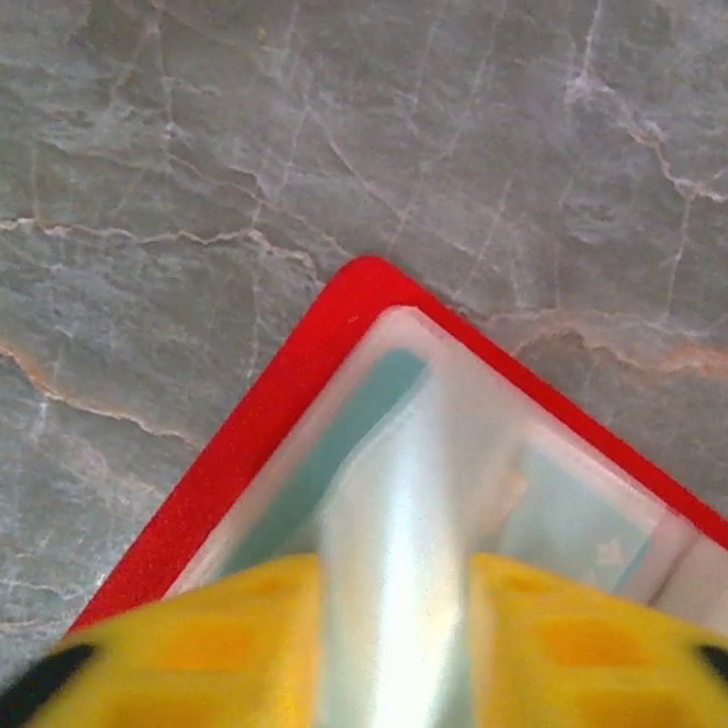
Input: If the arm carries something sideways from the whitish-grey plastic card at (398, 486) to the small red folding wallet at (267, 405), which direction does it move across the picture, right or left?
Output: left
Input: Seen from the camera, is the motion left or right when the hand shifts sideways from where the whitish-grey plastic card at (398, 486) is to where the small red folding wallet at (267, 405) is?
Output: left
